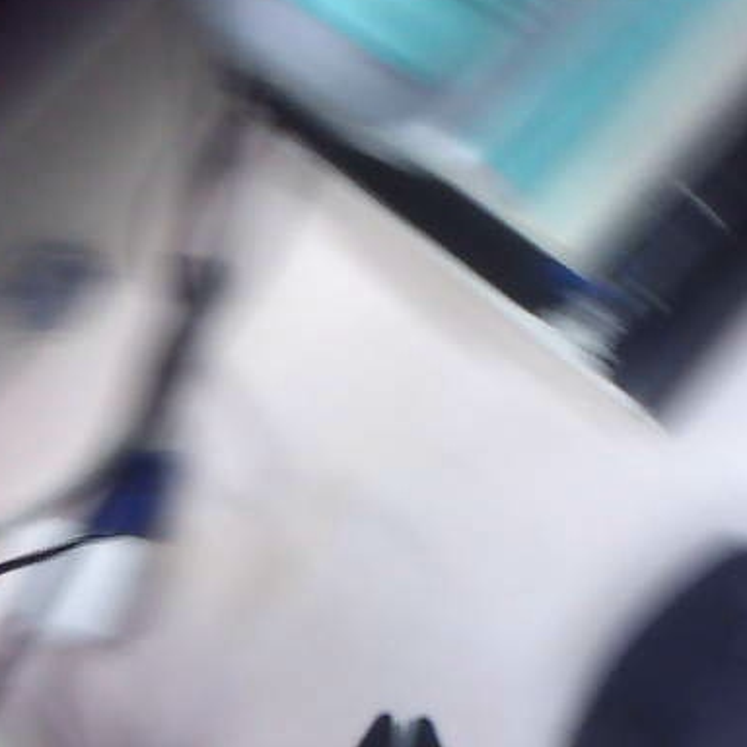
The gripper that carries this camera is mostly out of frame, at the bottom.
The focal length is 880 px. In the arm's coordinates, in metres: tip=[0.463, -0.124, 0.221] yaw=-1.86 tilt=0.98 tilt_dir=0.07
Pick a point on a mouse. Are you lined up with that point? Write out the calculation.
Mouse: at (728, 699)
Spot straight below the gripper: (734, 743)
Error right in the image ≈ 0.000 m
Error up in the image ≈ 0.010 m
Image right, in the arm's axes = (cos(yaw), sin(yaw)) = (cos(-1.86), sin(-1.86)) = (-0.285, -0.958)
Image up, in the arm's axes = (-sin(yaw), cos(yaw)) = (0.958, -0.285)
Move = error right · image right + error up · image up = 0.000 · (-0.285, -0.958) + 0.010 · (0.958, -0.285) = (0.010, -0.003) m
New position = tip + move = (0.463, -0.124) + (0.010, -0.003) = (0.473, -0.127) m
Distance to move = √(0.010² + (-0.003)²) = 0.010 m
Lined up (within 0.02 m)? 0.010 < 0.02, so yes
